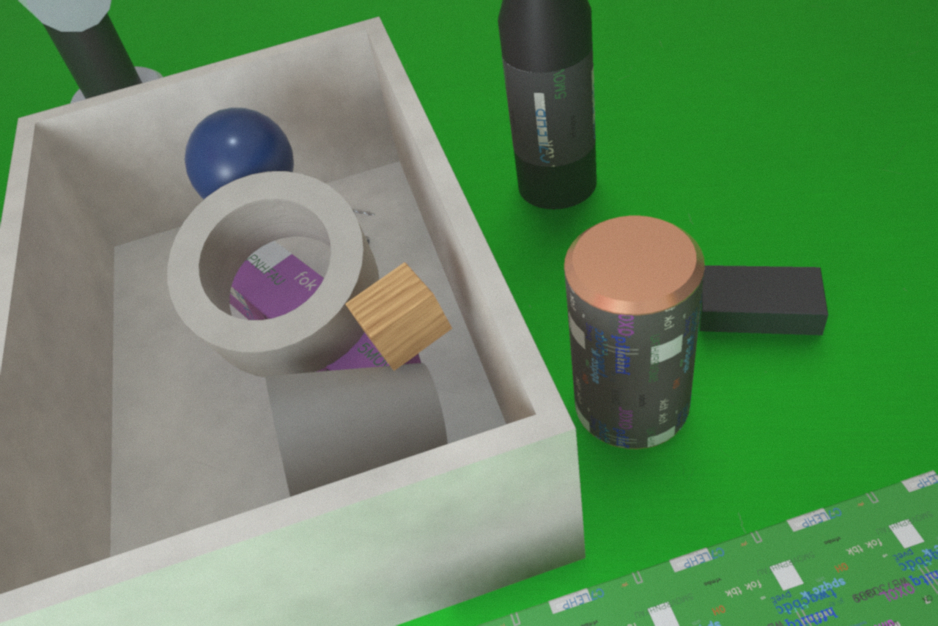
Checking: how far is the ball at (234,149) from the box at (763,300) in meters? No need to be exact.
0.33
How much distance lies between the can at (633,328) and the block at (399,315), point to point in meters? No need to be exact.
0.12
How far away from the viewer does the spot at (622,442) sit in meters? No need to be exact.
0.45
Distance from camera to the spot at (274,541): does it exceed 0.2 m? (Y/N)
Y
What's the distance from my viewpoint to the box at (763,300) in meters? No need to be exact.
0.49
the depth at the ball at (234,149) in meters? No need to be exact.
0.48
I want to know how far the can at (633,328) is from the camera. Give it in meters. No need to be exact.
0.38
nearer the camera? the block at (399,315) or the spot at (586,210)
block at (399,315)
